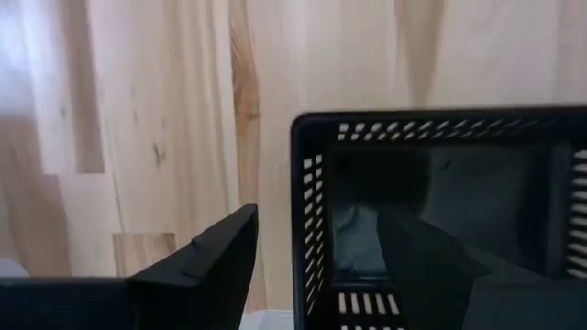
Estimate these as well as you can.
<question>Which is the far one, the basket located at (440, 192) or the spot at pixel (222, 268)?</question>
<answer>the basket located at (440, 192)</answer>
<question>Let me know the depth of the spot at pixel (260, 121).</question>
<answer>6.9 inches</answer>
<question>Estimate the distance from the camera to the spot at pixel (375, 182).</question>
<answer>6.7 inches</answer>
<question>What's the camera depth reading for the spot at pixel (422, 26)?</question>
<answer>6.3 inches</answer>
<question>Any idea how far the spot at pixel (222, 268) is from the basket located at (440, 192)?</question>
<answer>5.6 inches</answer>
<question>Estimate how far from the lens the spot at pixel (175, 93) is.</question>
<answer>7.0 inches</answer>
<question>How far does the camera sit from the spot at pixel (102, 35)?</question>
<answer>7.0 inches</answer>
